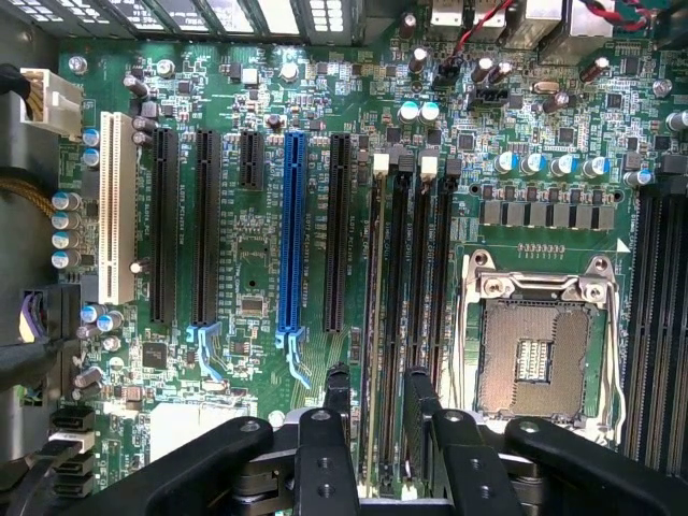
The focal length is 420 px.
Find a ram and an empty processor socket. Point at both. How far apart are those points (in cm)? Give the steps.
Ram: pixel (378, 323), depth ≈ 19.9 cm
Empty processor socket: pixel (533, 345), depth ≈ 19.7 cm
Offset in the image plane ≈ 7.3 cm
Depth offset = 19.9 - 19.7 = 0.2 cm
Total distance = √(offset in the image plane² + depth offset²) = √(7.3² + 0.2²) = 7.3 cm
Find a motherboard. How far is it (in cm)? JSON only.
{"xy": [247, 246], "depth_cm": 20.1}
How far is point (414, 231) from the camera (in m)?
0.195
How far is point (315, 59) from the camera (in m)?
0.194
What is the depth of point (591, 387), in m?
0.199
